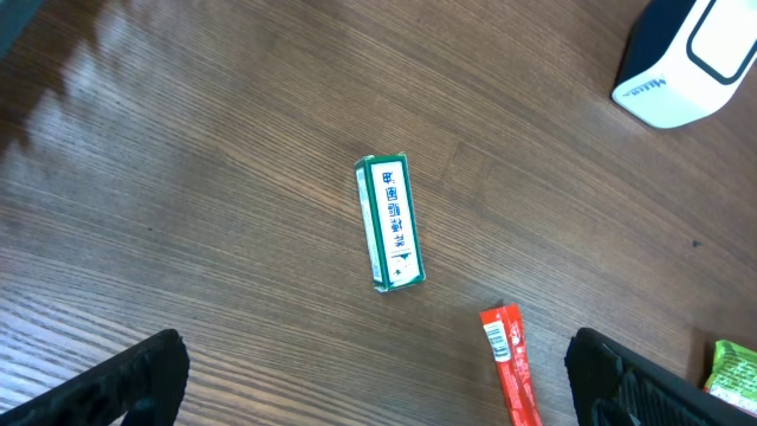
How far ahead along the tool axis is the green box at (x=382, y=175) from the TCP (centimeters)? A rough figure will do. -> 18
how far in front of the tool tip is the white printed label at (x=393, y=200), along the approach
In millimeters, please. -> 178
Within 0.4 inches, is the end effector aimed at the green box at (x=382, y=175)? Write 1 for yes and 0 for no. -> 0
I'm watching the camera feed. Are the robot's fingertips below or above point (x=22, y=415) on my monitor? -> above
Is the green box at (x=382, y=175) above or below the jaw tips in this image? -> above
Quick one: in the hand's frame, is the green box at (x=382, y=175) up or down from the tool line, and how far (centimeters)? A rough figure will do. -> down 2
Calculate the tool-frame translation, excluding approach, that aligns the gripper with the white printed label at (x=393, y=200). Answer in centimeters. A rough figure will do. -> right 1 / down 4
